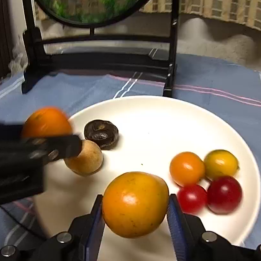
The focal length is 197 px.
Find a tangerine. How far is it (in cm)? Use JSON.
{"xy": [47, 122], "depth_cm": 13.8}
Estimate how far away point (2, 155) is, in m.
0.070
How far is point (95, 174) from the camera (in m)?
0.229
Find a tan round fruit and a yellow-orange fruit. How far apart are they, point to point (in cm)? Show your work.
Tan round fruit: pixel (86, 159), depth ≈ 21.4 cm
Yellow-orange fruit: pixel (135, 204), depth ≈ 9.4 cm
Offset across the image ≈ 5.9 cm
Depth offset = 21.4 - 9.4 = 12.0 cm
Straight-line distance = √(offset across the image² + depth offset²) = √(5.9² + 12.0²) = 13.4 cm
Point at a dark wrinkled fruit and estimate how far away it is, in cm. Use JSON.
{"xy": [102, 134], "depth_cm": 24.7}
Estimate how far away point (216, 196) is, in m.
0.174
